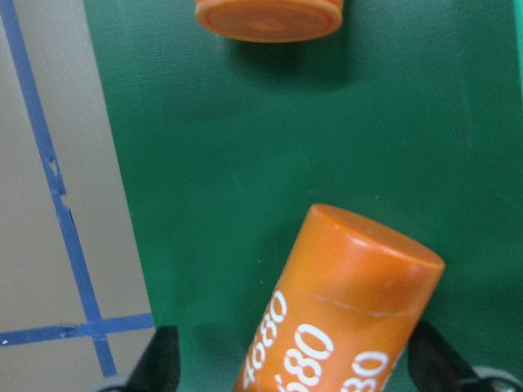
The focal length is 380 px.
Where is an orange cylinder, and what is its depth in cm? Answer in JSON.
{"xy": [356, 285], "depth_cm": 11.3}
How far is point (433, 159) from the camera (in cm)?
13.7
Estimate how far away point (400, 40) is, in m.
0.13
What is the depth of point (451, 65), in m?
0.13
